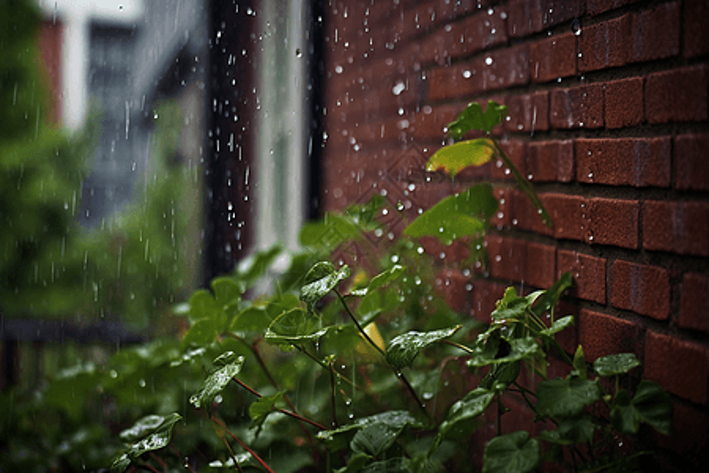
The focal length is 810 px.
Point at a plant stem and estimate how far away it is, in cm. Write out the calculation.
Location: (383, 353)
Endpoints: (334, 290), (429, 418)
Size in the image = √((429 - 334)² + (418 - 290)²) = 159 px
Physical size ≈ 23.7 cm
Depth = focal length · physical size / size in the image = 810 · 23.7 / 159 = 120.7 cm
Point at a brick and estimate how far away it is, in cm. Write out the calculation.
Location: (624, 161)
Endpoints: (577, 161), (670, 163)
Size in the image = √((670 - 577)² + (163 - 161)²) = 93 px
Physical size ≈ 13.3 cm
Depth = focal length · physical size / size in the image = 810 · 13.3 / 93 = 115.8 cm
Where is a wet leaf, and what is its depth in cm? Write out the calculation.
Location: (456, 216)
Endpoints: (408, 235), (497, 201)
Size in the image = √((497 - 408)² + (235 - 201)²) = 95 px
Physical size ≈ 15.5 cm
Depth = focal length · physical size / size in the image = 810 · 15.5 / 95 = 132.2 cm
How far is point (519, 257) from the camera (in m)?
1.42
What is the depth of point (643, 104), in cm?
111.9
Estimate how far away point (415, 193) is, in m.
1.59
